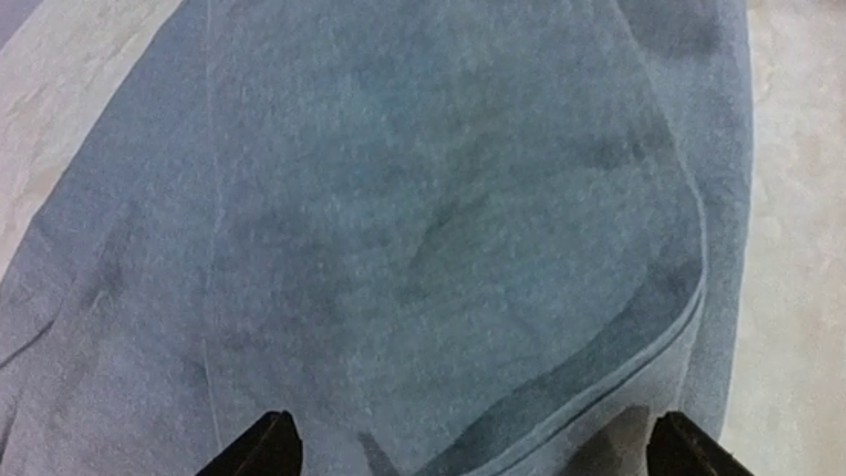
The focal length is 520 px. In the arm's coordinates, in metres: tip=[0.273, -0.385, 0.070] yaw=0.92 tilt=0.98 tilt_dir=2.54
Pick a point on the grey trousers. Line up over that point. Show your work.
Grey trousers: at (525, 253)
Going straight down, the gripper lands at: (489, 451)
Gap right in the picture ~ 0.013 m
Gap up in the picture ~ 0.064 m
Picture right, in the arm's axes = (cos(yaw), sin(yaw)) = (cos(0.92), sin(0.92)) = (0.606, 0.796)
Picture up, in the arm's axes = (-sin(yaw), cos(yaw)) = (-0.796, 0.606)
Move = gap right * picture right + gap up * picture up = 0.013 * (0.606, 0.796) + 0.064 * (-0.796, 0.606) = (-0.043, 0.049) m
New position = tip + move = (0.273, -0.385) + (-0.043, 0.049) = (0.230, -0.336) m
Length of the move = sqrt((-0.043)**2 + 0.049**2) = 0.065 m
Lined up before the move (within 0.02 m)? 0.065 >= 0.02, so no
